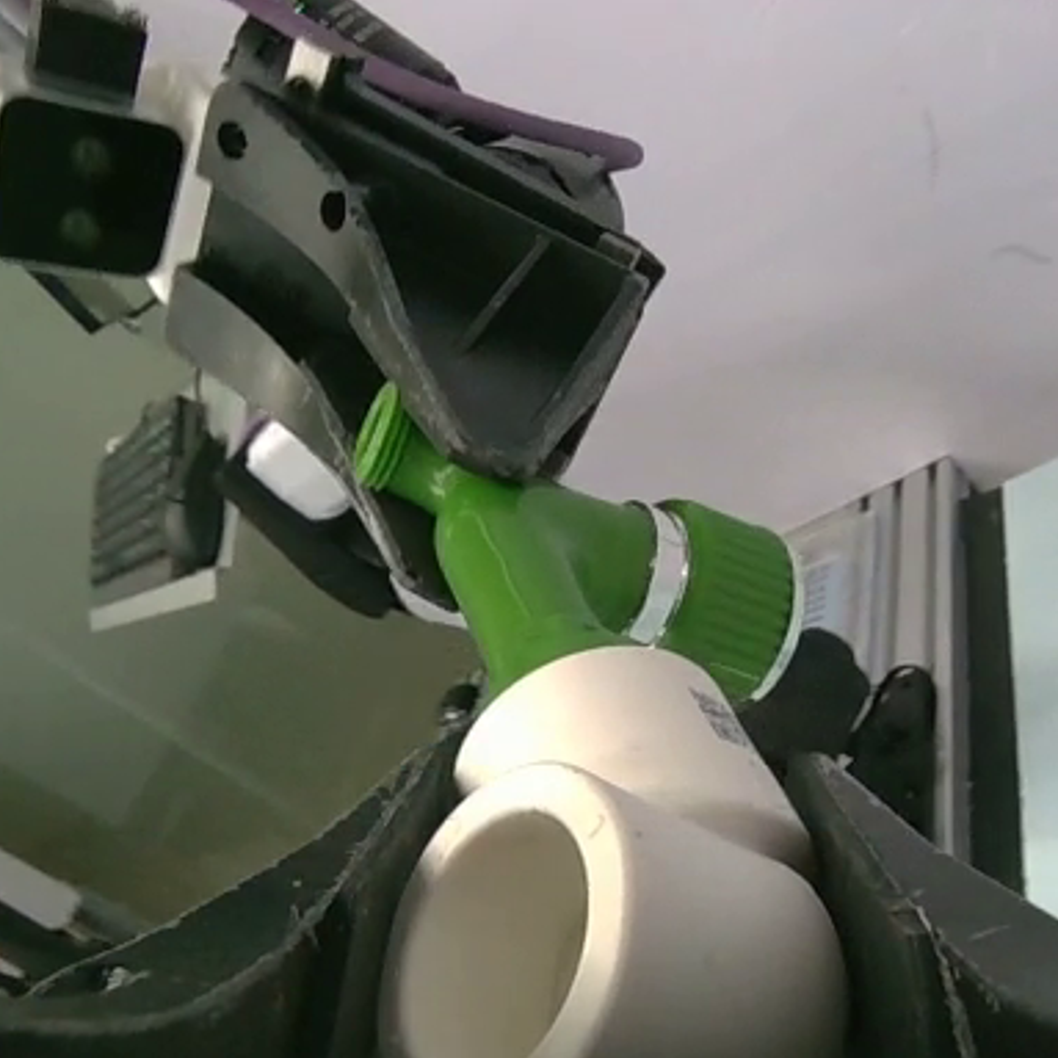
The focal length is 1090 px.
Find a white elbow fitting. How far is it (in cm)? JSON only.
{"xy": [617, 998], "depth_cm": 8.4}
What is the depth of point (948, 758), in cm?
61.5
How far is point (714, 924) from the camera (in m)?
0.092
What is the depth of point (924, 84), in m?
0.622
